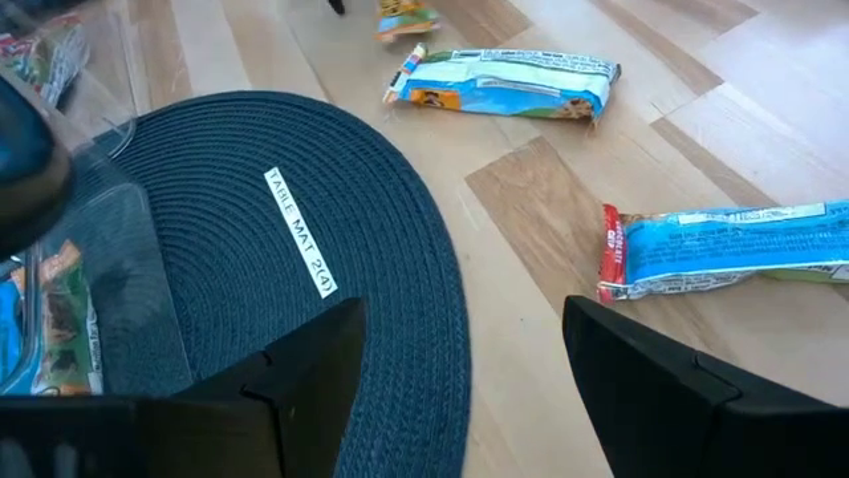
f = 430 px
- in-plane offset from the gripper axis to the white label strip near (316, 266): left 0.07m; down 0.03m
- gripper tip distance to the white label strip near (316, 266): 0.13m
